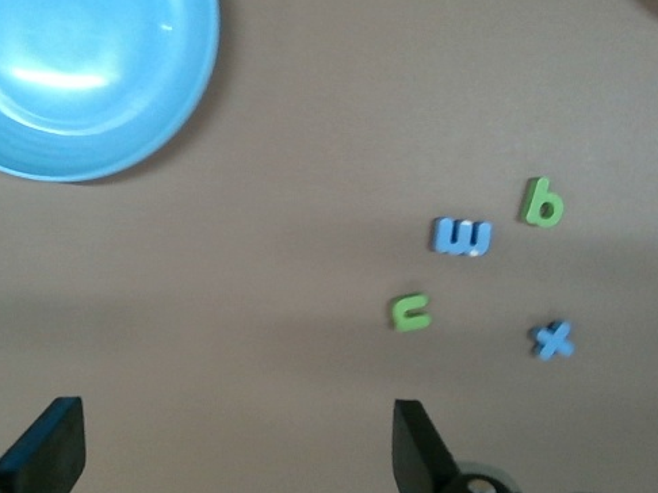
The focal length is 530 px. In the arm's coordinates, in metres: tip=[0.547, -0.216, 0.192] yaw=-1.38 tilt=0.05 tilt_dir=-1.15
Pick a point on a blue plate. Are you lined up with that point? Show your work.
Blue plate: pixel (52, 25)
Going straight down, the gripper lands at: (242, 298)
Offset right in the image ≈ -0.118 m
Offset up in the image ≈ 0.183 m
Image right, in the arm's axes = (cos(yaw), sin(yaw)) = (cos(-1.38), sin(-1.38)) = (0.190, -0.982)
Image up, in the arm's axes = (-sin(yaw), cos(yaw)) = (0.982, 0.190)
Move = offset right × image right + offset up × image up = -0.118 × (0.190, -0.982) + 0.183 × (0.982, 0.190) = (0.157, 0.151) m
Goal = tip + move = (0.547, -0.216) + (0.157, 0.151) = (0.704, -0.065) m
Length of the move = √(0.157² + 0.151²) = 0.218 m
Lined up (within 0.02 m)? 0.218 ≥ 0.02, so no
